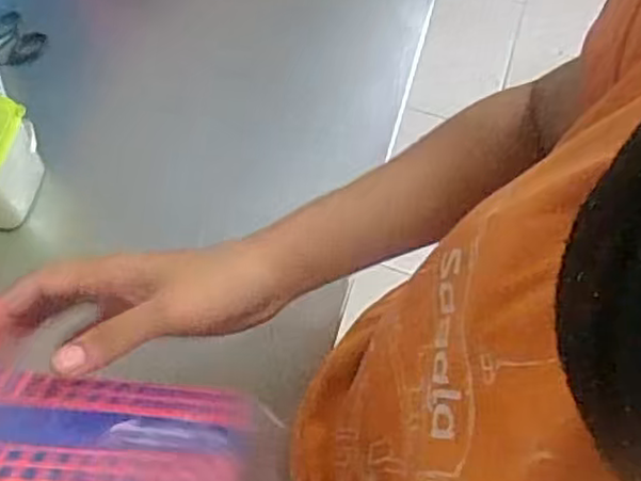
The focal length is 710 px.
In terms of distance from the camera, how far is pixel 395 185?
0.41 m

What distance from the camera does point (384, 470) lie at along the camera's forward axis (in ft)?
1.21

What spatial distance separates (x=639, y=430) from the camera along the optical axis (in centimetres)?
19.0

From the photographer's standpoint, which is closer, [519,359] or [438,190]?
[519,359]

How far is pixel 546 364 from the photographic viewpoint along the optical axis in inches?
10.58

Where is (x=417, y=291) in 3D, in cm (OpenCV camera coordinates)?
(4.5, 2.4, 35.3)

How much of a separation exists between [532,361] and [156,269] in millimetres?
181

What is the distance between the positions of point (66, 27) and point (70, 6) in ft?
0.11

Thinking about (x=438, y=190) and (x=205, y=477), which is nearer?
(x=205, y=477)

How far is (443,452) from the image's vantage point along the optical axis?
30.2 cm

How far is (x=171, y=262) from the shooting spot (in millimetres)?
358

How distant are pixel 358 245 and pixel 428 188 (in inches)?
2.09

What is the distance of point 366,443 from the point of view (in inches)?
15.48

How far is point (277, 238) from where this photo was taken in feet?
1.24

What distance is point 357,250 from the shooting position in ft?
1.29

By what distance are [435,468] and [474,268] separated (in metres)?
0.08

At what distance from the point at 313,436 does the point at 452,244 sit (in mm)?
220

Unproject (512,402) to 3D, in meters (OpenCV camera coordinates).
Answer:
(0.068, 0.058, 0.272)

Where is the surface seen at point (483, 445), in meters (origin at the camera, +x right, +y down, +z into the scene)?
(0.058, 0.075, 0.278)

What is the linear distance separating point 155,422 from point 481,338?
153 mm
